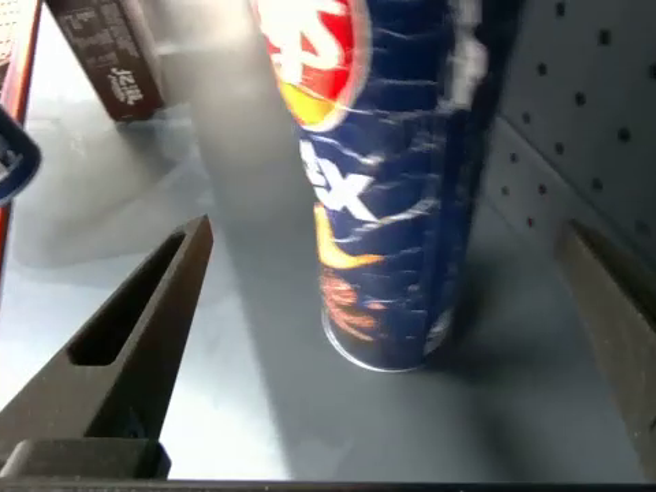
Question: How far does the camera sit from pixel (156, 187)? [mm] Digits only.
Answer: 318

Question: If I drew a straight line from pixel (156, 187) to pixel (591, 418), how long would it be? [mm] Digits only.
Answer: 295

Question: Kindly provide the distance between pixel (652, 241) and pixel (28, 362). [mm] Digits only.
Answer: 303

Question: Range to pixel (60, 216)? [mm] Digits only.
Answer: 310

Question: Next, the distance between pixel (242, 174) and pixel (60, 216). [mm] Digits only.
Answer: 124

